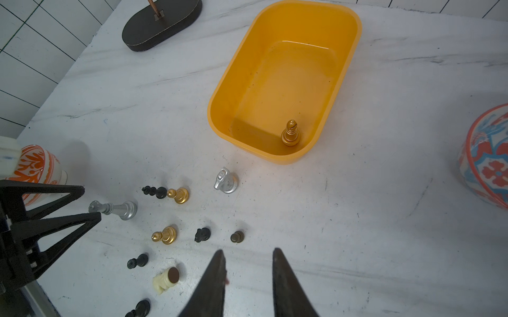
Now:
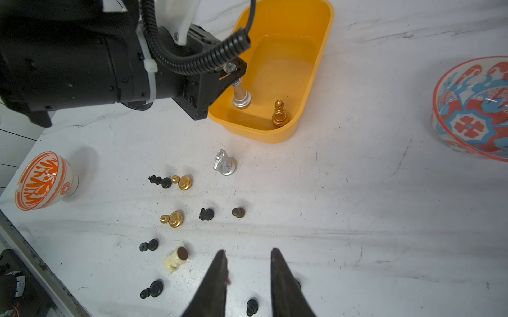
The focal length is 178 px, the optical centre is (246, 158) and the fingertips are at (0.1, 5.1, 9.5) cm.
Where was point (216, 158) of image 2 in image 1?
[218, 177]
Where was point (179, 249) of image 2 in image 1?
[170, 270]
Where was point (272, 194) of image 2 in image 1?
[275, 220]
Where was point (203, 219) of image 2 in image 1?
[198, 240]
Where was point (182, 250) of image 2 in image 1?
[173, 272]
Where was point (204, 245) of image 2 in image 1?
[197, 267]
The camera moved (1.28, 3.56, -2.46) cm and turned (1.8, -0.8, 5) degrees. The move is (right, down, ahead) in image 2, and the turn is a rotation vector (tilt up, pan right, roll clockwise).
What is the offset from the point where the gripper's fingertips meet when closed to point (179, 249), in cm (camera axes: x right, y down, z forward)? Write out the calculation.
In image 1: (170, 270)
Lens distortion: small
With the camera's turn undone = (170, 270) rotated by (-1.8, 0.8, -5) degrees = (182, 284)
Parallax in y = 284 - 249 = 35 px
Pixels from centre = 284 - 158 = 126 px
Depth = (focal length × move down - pixels from centre × move ahead) / parallax = (178 × 3.56 - 126 × (-2.46)) / 35 = (633.68 - (-309.96)) / 35 = 943.64 / 35 = 27.0 cm
Right of the camera ≈ -10.2 cm
Down from the camera ≈ 12.9 cm
Offset = (right, down, depth) - fingertips = (-10.2, 12.9, 27.0) - (0.1, 5.1, 9.5) = (-10.3, 7.8, 17.5) cm
Would the fingertips close on that exact spot? no
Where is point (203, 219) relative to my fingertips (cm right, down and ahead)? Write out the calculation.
In image 1: (198, 240)
Lens distortion: small
With the camera's turn undone = (198, 240) rotated by (-1.8, 0.8, -5) degrees = (208, 250)
Parallax in y = 250 - 219 = 31 px
Pixels from centre = 250 - 158 = 92 px
Depth = (focal length × move down - pixels from centre × move ahead) / parallax = (178 × 3.56 - 92 × (-2.46)) / 31 = (633.68 - (-226.32)) / 31 = 860 / 31 = 27.7 cm
Right of the camera ≈ -6.7 cm
Down from the camera ≈ 8.8 cm
Offset = (right, down, depth) - fingertips = (-6.7, 8.8, 27.7) - (0.1, 5.1, 9.5) = (-6.8, 3.7, 18.2) cm
Would the fingertips close on that exact spot? no
